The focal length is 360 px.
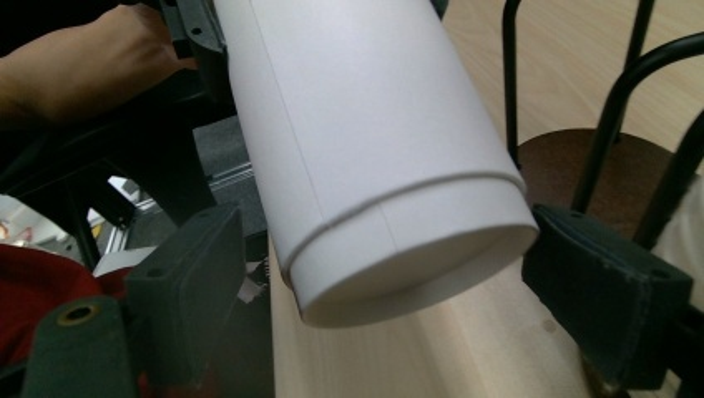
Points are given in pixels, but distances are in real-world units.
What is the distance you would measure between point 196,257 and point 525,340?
0.563 feet

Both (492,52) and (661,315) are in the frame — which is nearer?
(661,315)

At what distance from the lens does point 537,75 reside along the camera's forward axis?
0.31 meters

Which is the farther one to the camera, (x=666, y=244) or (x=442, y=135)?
(x=666, y=244)

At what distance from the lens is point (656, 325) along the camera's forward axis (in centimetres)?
6.2

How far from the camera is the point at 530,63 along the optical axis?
32.3 centimetres

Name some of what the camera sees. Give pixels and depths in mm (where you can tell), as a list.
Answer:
- black wire holder [583,166]
- white paper cup [374,150]: 75 mm

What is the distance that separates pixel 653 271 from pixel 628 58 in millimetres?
182

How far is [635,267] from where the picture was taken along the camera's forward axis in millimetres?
64

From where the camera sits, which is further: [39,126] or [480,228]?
[39,126]

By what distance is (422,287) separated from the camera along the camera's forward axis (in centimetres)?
9.9

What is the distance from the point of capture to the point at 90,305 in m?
0.06

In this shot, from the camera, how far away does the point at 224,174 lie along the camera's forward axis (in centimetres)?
148.7

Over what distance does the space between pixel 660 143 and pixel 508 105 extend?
11.6cm

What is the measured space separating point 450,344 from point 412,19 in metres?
0.16

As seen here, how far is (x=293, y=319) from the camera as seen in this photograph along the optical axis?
0.23 m

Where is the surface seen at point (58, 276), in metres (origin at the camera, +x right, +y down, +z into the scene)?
(-0.260, 0.068, 0.318)

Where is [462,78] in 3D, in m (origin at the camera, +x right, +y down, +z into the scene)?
(0.028, -0.030, 0.091)
